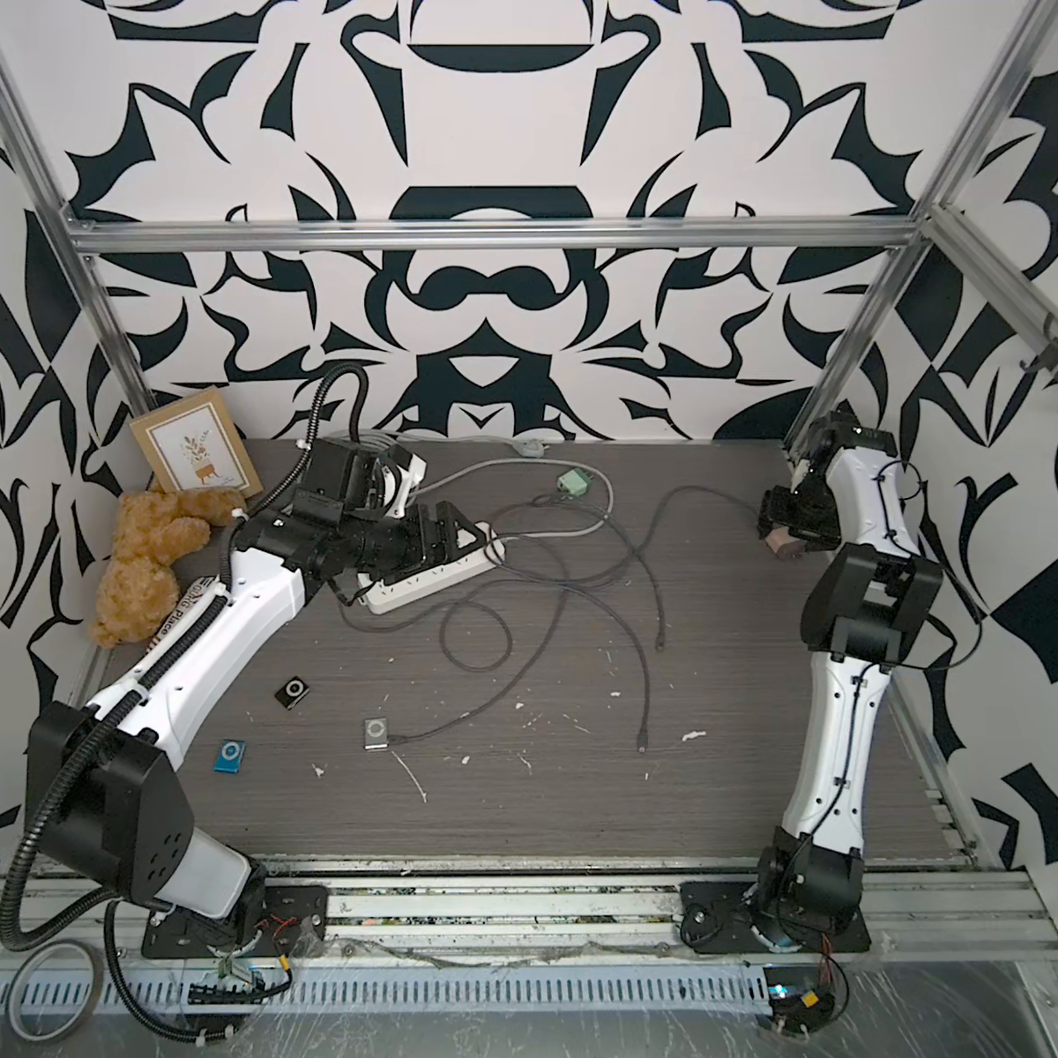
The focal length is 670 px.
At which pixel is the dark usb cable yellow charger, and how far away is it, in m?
(571, 585), 1.030 m
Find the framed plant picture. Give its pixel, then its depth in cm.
(192, 443), 107.0 cm
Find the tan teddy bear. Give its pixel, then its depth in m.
(155, 530), 0.988 m
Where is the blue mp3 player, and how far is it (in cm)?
(230, 754), 86.7 cm
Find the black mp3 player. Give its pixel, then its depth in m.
(294, 690), 0.918 m
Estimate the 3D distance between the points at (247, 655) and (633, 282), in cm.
81.1
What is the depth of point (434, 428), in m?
1.254
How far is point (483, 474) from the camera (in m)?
1.176
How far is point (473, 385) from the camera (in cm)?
117.2
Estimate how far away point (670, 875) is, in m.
0.797
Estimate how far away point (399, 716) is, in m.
0.914
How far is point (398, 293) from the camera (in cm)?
103.8
